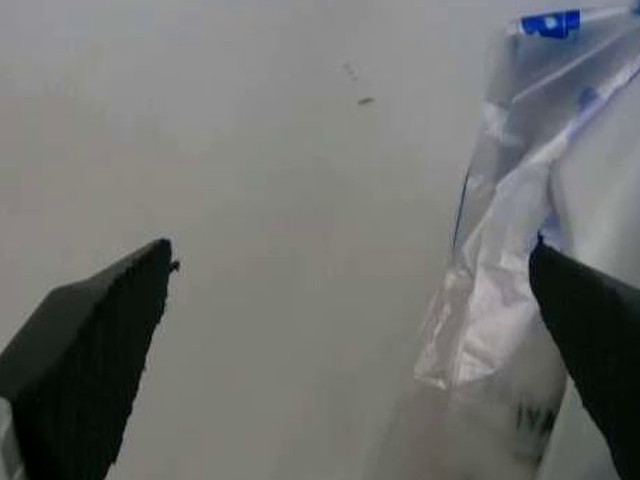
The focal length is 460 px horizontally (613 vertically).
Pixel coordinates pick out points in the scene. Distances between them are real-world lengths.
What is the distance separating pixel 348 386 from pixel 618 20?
0.983 feet

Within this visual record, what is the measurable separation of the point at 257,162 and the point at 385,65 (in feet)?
0.375

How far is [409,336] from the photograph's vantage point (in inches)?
15.45

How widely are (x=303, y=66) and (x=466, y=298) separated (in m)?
0.176

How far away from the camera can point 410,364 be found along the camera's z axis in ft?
1.301

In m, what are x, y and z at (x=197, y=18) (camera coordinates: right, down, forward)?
(-0.093, -0.125, 0.344)

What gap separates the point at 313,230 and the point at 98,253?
181 mm

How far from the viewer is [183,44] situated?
347 mm

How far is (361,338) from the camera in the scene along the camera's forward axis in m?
0.393

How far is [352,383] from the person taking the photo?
400 millimetres

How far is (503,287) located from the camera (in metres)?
0.307

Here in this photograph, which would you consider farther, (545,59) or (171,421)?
(171,421)

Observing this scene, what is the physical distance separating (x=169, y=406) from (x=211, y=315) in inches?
3.08

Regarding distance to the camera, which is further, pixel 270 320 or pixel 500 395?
pixel 270 320

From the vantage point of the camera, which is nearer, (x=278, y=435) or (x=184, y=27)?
(x=184, y=27)

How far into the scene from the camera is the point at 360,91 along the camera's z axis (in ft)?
1.170

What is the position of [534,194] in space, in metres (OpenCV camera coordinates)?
(0.145, -0.023, 0.311)

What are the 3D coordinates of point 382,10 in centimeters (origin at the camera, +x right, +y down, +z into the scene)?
(4.7, -12.9, 34.6)

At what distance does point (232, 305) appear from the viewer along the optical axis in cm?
38.6

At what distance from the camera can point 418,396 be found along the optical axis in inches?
15.78

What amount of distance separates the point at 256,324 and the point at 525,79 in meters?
0.258
